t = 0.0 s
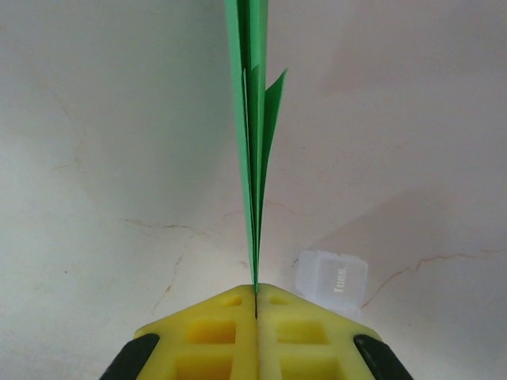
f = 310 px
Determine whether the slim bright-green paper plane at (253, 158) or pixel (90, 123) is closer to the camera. slim bright-green paper plane at (253, 158)
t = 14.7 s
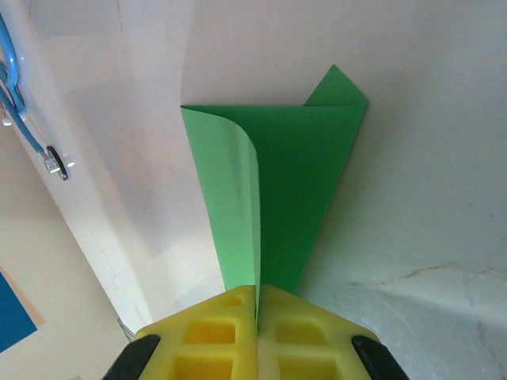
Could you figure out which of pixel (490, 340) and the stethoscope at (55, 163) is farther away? stethoscope at (55, 163)
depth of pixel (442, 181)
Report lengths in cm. 7.0
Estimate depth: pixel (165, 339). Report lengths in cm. 6.2
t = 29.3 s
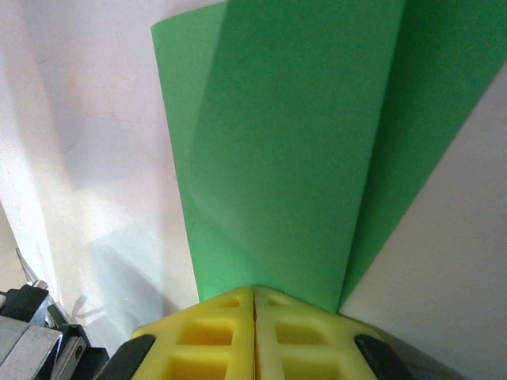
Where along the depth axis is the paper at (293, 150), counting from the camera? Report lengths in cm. 6.7
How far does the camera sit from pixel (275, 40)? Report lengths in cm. 6.1
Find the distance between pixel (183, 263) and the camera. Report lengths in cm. 12.3
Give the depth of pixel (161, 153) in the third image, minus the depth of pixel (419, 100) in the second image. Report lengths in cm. 4.2
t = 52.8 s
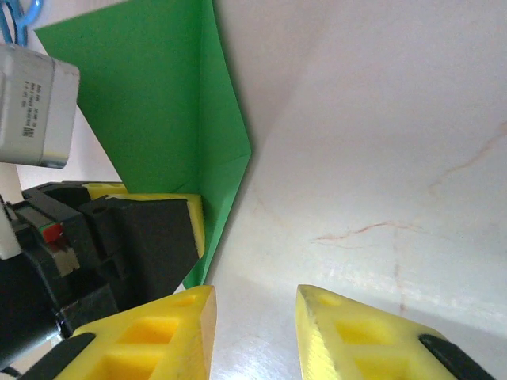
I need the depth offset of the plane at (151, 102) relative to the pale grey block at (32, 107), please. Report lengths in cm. 5.3
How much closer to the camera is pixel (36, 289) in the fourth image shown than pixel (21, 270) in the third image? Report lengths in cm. 50.1
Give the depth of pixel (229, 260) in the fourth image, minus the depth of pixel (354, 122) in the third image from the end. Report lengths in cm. 11.9
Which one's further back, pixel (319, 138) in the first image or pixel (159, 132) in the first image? pixel (319, 138) in the first image
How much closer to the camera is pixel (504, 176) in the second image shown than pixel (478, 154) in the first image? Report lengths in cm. 21.2
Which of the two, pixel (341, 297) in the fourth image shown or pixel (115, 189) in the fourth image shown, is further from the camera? pixel (115, 189) in the fourth image shown
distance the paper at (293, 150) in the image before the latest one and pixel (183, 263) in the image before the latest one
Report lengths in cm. 7.7
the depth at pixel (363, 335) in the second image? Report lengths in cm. 6.3
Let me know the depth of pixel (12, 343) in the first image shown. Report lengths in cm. 14.5
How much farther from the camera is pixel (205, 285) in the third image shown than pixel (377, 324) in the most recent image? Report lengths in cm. 4.3
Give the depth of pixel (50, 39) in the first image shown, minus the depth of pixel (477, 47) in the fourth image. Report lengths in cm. 5.9
